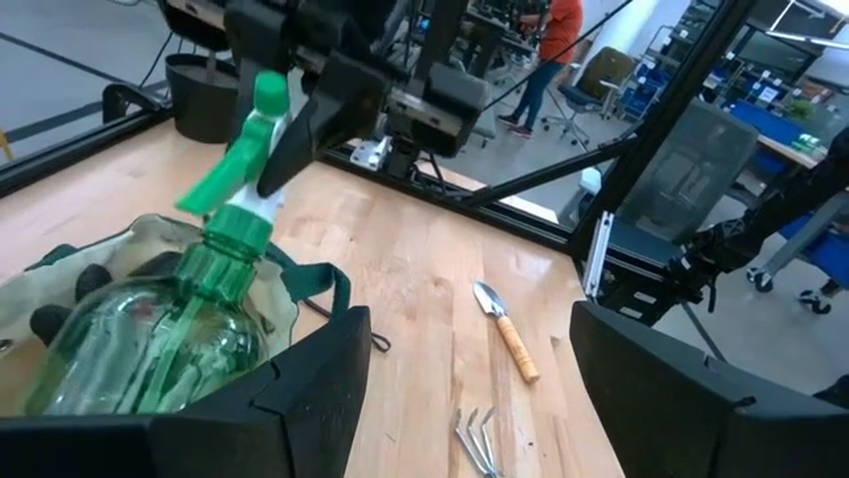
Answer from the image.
(1) How far left/right must the TCP travel to sit in line with the green spray bottle located at (161, 337)? (in cm) Digits only. Use signs: + is right.
Solution: -11.2
(2) The gripper must shift which way to line up with the bag located at (287, 283), left or right?
Solution: left
(3) After going 40 cm forward, am I still short of the bag located at (287, 283)? (Y/N)
Solution: N
(4) How far does the arm still need to advance before the fingertips are even with the green spray bottle located at (161, 337)? (in cm) Digits only.
Solution: 4.4
